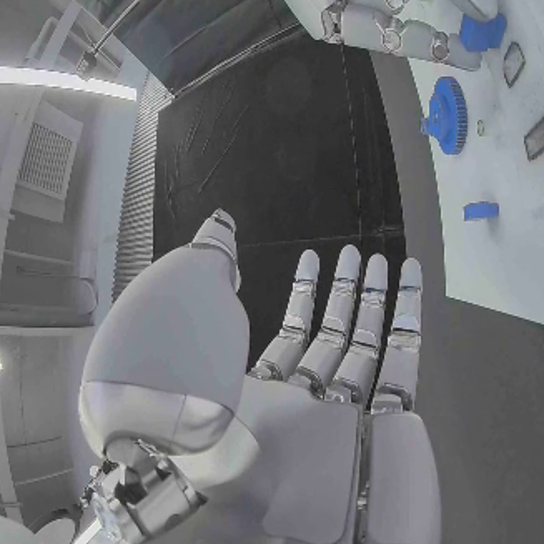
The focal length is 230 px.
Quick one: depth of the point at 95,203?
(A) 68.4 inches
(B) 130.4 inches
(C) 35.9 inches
A
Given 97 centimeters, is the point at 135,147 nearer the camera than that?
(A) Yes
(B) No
B
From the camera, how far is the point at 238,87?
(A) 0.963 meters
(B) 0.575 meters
A
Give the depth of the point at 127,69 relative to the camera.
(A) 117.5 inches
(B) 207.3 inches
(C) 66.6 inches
C
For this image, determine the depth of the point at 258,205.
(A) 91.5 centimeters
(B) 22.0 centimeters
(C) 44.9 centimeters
A
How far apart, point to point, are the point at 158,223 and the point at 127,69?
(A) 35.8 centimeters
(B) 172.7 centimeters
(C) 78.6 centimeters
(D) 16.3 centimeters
B
